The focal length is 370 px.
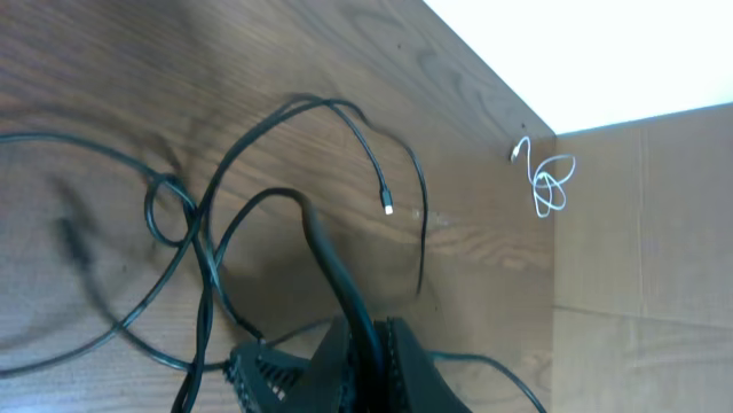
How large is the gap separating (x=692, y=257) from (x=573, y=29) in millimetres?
492

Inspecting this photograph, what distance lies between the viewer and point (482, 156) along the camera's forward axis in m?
0.631

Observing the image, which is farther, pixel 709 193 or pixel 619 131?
pixel 619 131

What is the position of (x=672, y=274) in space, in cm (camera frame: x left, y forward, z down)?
(-58.4, 70.9, 13.0)

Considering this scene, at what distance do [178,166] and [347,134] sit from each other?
0.182 meters

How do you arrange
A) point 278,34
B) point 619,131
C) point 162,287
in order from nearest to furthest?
point 162,287 → point 278,34 → point 619,131

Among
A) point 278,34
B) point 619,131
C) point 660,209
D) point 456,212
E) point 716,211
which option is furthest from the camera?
point 619,131

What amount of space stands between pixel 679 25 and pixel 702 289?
18.41 inches

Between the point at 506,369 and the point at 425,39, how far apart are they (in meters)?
0.562

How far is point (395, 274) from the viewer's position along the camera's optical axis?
1.486 ft

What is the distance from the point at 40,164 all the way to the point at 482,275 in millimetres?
563

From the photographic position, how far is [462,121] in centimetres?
58.6

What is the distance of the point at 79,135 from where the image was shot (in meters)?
0.236

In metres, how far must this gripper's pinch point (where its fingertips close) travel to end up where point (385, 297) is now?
0.350

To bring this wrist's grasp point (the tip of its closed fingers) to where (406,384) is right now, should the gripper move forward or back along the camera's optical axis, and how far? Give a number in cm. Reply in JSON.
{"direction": "back", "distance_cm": 3.2}

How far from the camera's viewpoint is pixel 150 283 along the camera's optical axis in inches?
10.30

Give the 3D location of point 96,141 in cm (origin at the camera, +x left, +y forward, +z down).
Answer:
(18.0, 24.3, -4.3)

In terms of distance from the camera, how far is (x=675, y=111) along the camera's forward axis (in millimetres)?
761

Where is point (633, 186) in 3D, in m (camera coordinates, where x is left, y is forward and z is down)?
(-0.559, 0.780, -0.044)

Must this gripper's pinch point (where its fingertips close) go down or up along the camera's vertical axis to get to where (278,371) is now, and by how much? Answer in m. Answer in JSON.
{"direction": "down", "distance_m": 0.065}

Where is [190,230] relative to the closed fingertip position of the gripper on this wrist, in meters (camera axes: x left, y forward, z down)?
(0.136, 0.188, -0.016)

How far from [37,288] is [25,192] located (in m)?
0.057

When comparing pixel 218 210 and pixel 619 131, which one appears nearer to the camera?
pixel 218 210

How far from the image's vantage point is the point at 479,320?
59.3cm

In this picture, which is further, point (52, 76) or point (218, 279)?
point (218, 279)

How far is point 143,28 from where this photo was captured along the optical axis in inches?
10.45

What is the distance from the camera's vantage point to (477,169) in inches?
24.10
